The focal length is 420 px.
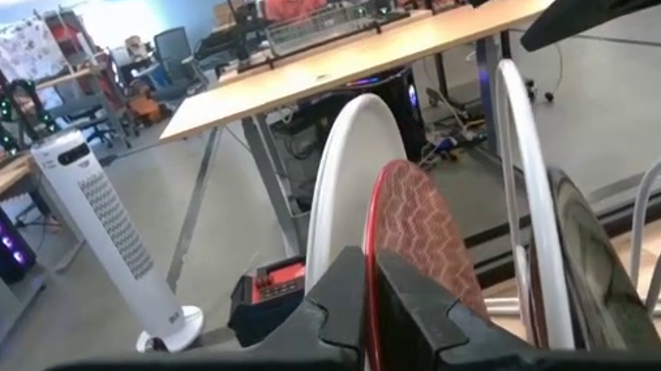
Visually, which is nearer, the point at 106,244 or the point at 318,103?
the point at 106,244

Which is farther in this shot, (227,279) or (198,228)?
(198,228)

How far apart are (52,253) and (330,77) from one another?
99.75 inches

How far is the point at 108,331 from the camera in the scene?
6.572ft

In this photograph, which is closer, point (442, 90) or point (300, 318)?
point (300, 318)

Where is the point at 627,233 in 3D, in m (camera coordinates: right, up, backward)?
(0.283, -0.046, -0.397)

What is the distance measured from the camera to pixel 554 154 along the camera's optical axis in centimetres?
222.7

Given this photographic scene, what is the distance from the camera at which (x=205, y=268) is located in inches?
88.76

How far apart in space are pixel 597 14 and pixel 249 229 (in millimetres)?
2387

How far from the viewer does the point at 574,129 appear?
7.898 ft

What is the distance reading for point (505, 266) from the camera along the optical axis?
1.277 feet

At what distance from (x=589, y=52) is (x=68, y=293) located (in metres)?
4.132

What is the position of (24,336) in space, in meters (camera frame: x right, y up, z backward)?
(-1.597, -0.789, -2.170)

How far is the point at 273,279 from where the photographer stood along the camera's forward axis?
1.276 metres

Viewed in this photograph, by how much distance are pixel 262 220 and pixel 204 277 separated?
1.720ft

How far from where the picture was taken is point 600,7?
20.4cm

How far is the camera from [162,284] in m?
1.729

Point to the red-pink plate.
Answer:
(417, 233)
